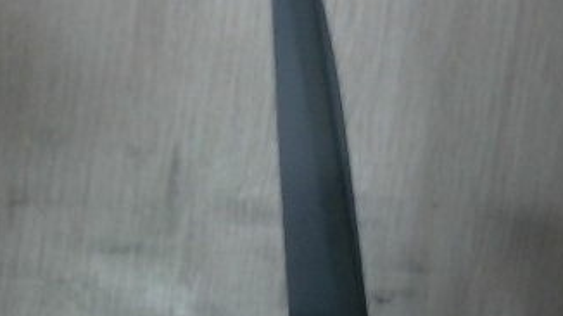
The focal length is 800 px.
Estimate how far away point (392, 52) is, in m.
0.175
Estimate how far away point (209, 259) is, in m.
0.175
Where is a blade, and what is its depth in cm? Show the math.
Location: (327, 303)
Edges: (282, 200), (350, 192)
Size in pixels = sqrt((350 - 282)^2 + (200 - 192)^2) = 68 px
Real size: about 1.3 cm
Distance = focal length * real size / size in pixels = 800 * 1.3 / 68 = 15.3 cm
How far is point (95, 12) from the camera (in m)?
0.166
